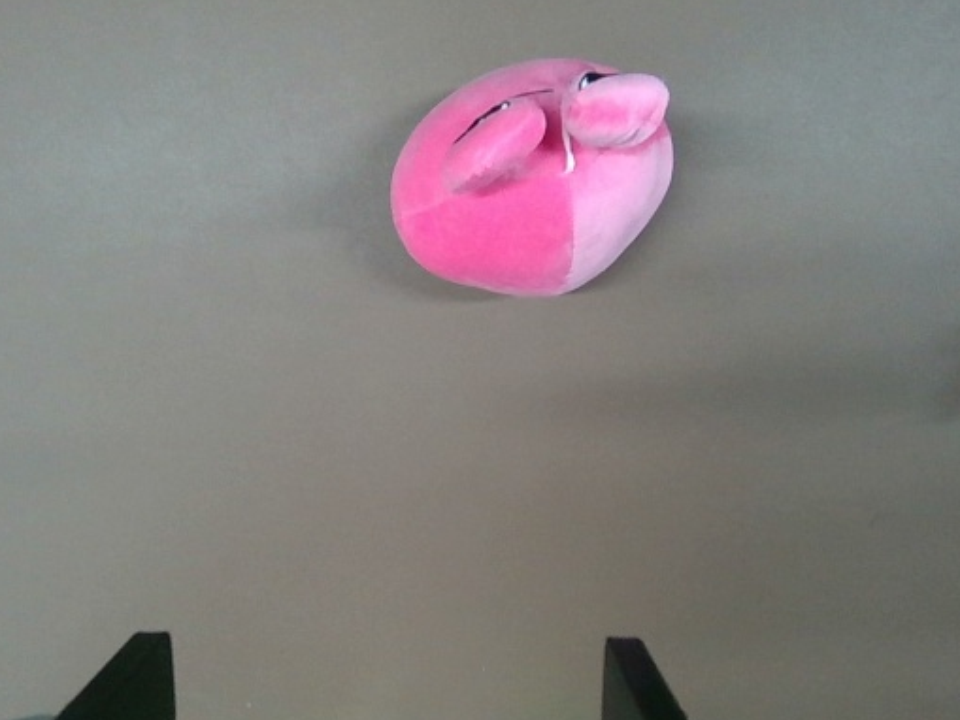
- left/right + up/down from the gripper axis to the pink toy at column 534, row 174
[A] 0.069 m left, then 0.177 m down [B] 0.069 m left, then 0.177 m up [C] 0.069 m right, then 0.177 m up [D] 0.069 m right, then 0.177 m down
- C
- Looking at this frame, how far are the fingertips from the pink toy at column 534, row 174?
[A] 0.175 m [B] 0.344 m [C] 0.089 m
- B
